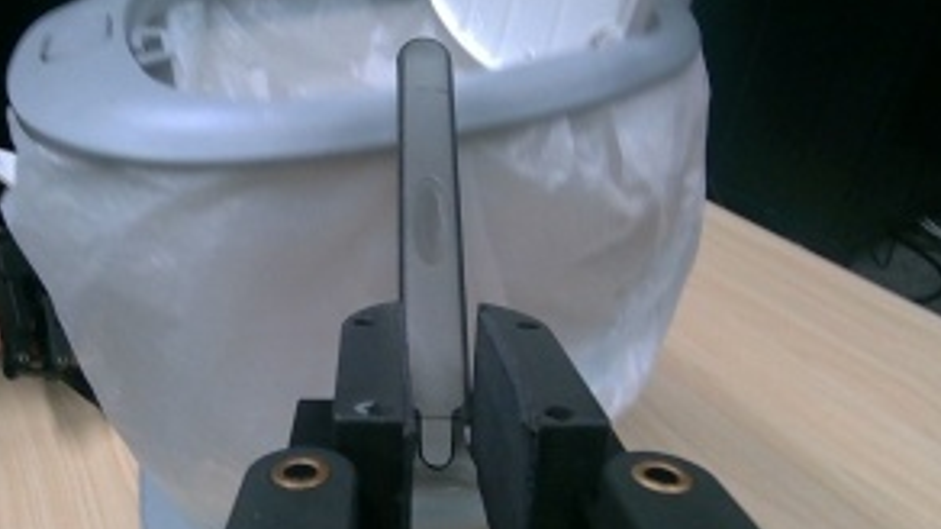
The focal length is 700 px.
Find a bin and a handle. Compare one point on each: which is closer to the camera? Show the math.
Bin: at (333, 246), depth: about 17.5 cm
Handle: at (430, 198), depth: about 11.8 cm
Depths: 11.8 < 17.5
Answer: handle
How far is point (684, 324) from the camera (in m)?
0.471
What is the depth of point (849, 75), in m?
1.383
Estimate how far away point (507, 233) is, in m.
0.184
